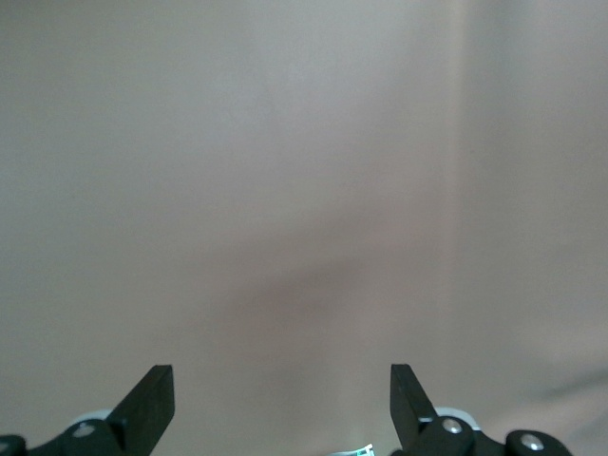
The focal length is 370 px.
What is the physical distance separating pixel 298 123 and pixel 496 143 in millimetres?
303

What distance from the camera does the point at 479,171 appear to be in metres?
0.566

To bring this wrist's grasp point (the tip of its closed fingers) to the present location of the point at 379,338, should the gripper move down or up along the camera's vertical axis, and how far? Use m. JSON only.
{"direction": "down", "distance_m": 0.114}

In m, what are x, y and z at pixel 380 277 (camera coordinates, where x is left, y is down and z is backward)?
(-0.119, 0.074, -0.599)

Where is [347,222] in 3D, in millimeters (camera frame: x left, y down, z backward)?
(-63, -15, -574)

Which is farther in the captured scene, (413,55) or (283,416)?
(283,416)

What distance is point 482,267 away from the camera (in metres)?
0.605

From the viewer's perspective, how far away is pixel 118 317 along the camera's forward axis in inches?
22.90

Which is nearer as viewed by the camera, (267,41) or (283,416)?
(267,41)

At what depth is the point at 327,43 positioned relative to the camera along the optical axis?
0.506 m

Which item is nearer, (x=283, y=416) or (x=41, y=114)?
(x=41, y=114)

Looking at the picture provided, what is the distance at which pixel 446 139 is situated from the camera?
0.554 m

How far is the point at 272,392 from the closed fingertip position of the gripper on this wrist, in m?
0.508

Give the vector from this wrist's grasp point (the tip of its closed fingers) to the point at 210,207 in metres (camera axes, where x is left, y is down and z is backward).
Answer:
(0.135, -0.099, -0.389)

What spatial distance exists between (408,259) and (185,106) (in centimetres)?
41.4

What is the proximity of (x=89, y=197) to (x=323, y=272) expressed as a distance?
0.368m

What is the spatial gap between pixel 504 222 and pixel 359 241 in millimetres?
237

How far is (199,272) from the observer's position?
0.566 metres

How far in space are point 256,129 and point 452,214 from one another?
1.078ft

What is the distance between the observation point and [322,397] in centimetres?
66.0

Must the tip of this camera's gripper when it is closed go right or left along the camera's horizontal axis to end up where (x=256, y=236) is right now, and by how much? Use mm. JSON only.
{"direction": "left", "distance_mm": 67}

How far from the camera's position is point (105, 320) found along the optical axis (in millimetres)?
582

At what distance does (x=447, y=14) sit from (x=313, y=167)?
28.6 cm

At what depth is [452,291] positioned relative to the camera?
0.612 m

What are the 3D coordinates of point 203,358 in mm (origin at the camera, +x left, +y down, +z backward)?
(172, 211, -610)
